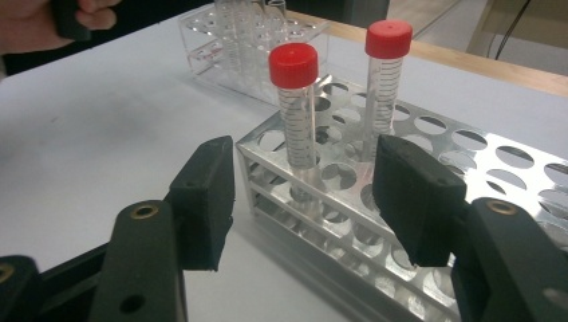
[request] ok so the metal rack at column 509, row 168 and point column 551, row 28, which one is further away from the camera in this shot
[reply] Point column 551, row 28.
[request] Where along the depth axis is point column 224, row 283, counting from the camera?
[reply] 19.1 cm.
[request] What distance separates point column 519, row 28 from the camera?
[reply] 117.7 cm.
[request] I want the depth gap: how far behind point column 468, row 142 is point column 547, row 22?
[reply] 95.0 cm.
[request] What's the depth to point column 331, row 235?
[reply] 16.9 cm.
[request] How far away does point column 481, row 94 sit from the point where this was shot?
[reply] 33.0 cm.
